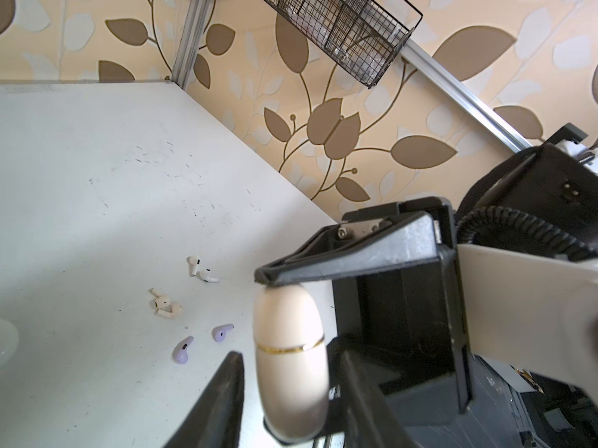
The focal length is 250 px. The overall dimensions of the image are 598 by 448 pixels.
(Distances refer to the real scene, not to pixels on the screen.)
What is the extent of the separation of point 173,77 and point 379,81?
0.588 m

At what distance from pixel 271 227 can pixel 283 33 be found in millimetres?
476

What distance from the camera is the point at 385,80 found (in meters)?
0.610

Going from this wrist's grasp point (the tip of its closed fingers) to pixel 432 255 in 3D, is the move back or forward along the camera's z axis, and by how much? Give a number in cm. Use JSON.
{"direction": "forward", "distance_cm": 2.9}

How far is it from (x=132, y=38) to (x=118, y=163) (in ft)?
1.120

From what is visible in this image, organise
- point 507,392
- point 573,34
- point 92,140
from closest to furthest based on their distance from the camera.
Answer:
1. point 92,140
2. point 573,34
3. point 507,392

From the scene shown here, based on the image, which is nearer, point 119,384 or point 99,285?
point 119,384

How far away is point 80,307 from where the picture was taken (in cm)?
27.5

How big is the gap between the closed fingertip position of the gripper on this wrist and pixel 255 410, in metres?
0.277

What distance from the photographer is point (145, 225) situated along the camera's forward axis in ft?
1.255

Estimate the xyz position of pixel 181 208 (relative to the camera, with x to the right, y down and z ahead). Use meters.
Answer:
(-0.210, -0.025, 0.441)

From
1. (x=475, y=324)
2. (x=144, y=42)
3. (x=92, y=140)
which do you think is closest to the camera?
(x=475, y=324)

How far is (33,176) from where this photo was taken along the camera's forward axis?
33.4cm

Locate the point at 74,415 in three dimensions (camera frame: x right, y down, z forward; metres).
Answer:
(-0.206, 0.165, 0.225)

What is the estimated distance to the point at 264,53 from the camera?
2.204 ft

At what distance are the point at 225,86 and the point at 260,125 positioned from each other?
5.87 inches

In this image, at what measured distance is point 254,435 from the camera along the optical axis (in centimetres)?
29.3

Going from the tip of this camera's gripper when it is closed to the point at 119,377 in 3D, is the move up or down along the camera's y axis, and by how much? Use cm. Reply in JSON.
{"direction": "down", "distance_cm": 10.0}

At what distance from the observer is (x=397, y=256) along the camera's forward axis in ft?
0.374

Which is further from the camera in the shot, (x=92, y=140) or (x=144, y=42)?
(x=144, y=42)

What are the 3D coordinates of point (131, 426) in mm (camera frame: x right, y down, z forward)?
(-164, 186, 241)

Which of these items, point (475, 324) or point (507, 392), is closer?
point (475, 324)

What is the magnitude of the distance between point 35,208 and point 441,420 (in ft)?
1.499

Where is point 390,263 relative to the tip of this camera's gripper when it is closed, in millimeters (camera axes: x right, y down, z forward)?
(43, -34, 16)

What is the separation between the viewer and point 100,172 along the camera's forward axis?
0.395 m

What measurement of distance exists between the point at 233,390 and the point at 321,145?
0.701 metres

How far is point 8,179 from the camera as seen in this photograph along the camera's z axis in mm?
315
